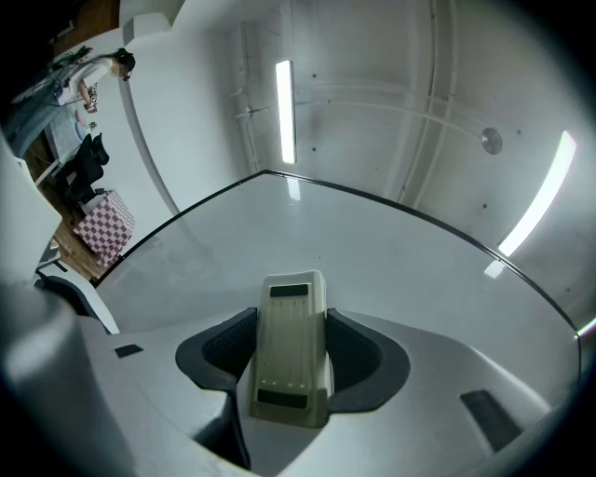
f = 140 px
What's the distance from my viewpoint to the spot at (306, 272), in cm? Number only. 11.0
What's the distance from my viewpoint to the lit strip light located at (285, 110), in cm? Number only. 119.5
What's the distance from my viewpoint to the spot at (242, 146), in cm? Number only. 229.0
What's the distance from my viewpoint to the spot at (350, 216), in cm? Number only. 22.1
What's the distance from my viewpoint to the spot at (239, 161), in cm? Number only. 238.7
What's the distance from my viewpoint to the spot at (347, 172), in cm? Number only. 184.9
